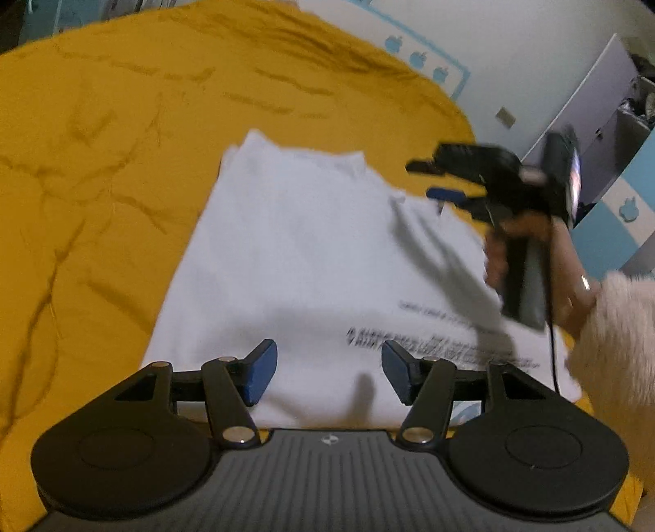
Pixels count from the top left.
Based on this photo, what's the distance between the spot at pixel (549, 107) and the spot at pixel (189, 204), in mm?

Around 2309 mm.

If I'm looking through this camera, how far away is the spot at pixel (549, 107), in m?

Around 1.454 m.

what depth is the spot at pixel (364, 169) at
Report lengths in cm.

Around 37.6 cm.

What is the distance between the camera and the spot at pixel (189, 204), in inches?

Around 8.8 in.

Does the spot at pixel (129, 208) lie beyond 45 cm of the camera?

No.

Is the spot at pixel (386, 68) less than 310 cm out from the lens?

Yes.

